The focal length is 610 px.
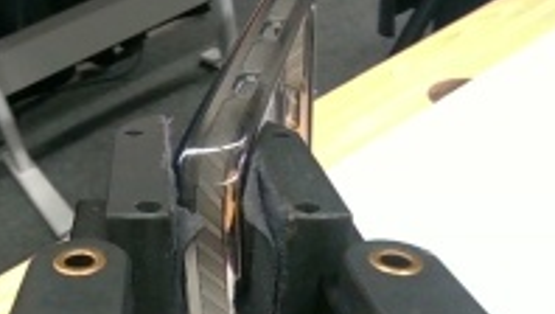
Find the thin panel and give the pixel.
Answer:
(264,65)

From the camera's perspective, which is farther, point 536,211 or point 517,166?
point 517,166

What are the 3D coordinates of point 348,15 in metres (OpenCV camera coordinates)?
(0.233, -0.486, 2.218)

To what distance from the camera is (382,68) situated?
0.58 meters

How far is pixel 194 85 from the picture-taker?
1961 mm

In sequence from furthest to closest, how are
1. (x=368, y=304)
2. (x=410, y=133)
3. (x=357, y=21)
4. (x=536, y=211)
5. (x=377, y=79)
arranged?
1. (x=357, y=21)
2. (x=377, y=79)
3. (x=410, y=133)
4. (x=536, y=211)
5. (x=368, y=304)

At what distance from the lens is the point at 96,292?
0.07 m

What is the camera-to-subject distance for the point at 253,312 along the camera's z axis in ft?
0.30

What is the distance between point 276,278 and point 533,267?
29.6 centimetres

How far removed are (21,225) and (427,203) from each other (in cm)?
135.2

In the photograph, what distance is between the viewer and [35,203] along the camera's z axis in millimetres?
1540

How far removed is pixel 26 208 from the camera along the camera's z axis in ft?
5.12

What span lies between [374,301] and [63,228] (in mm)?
1478

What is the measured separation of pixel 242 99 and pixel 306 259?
35mm

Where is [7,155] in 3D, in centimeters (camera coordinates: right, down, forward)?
(-81.5, -0.7, 173.2)

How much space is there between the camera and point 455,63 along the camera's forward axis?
572mm

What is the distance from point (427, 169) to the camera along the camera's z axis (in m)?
0.42

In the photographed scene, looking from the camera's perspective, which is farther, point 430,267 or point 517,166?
point 517,166
